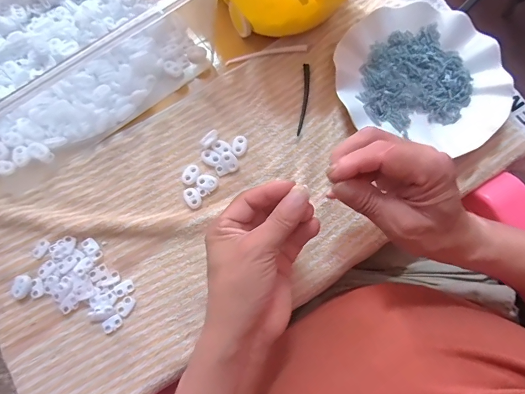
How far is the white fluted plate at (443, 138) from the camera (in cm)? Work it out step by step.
Opposite edges: (335, 80), (513, 80)
Actual span ≈ 19.8 cm
Span in pixels = 513 - 335 = 178 px
Focal length ≈ 360 px
Depth = focal length * actual span / span in pixels = 360 * 19.8 / 178 = 40.0 cm
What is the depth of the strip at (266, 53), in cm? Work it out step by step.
Opposite edges: (226, 61), (307, 46)
Actual span ≈ 9.5 cm
Span in pixels = sqrt((307 - 226)^2 + (61 - 46)^2) = 82 px
Depth = focal length * actual span / span in pixels = 360 * 9.5 / 82 = 41.7 cm
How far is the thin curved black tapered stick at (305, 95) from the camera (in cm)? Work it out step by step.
Opposite edges: (306, 63), (299, 135)
Actual span ≈ 8.1 cm
Span in pixels = sqrt((306 - 299)^2 + (135 - 63)^2) = 72 px
Depth = focal length * actual span / span in pixels = 360 * 8.1 / 72 = 40.5 cm
